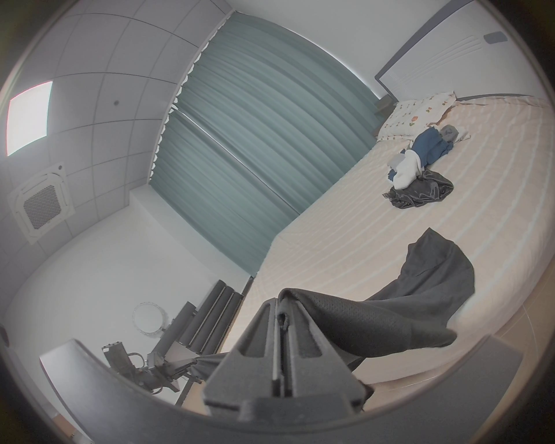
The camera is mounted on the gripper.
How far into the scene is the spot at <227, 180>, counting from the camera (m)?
About 2.05 m
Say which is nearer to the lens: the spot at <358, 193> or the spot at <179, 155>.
The spot at <358, 193>
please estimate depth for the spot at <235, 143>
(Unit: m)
About 1.78 m
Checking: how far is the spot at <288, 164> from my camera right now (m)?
About 1.77 m
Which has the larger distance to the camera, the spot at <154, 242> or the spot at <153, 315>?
The spot at <154, 242>
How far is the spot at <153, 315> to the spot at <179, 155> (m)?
About 2.52 m
